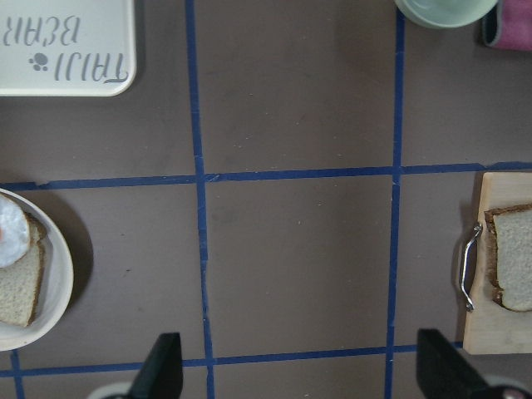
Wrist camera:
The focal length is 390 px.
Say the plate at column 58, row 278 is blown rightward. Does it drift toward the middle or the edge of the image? The middle
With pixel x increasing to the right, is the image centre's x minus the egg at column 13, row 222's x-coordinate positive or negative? Positive
